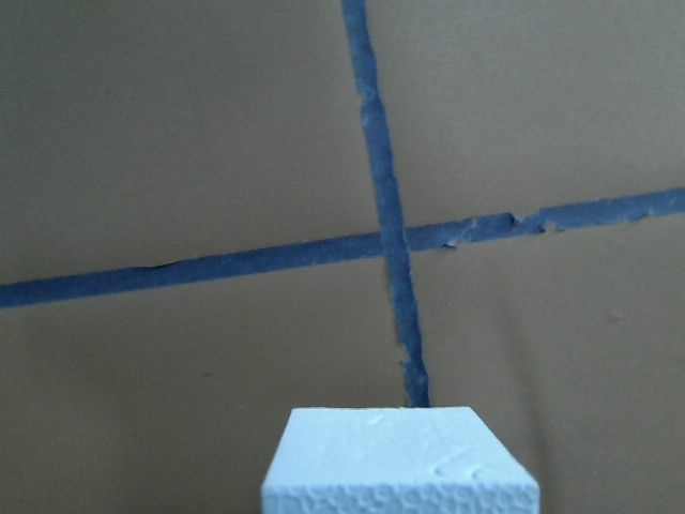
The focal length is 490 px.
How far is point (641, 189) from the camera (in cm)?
19.0
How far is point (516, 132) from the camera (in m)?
0.194
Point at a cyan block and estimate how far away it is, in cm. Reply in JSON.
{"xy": [344, 460], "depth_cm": 11.0}
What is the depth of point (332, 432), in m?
0.129
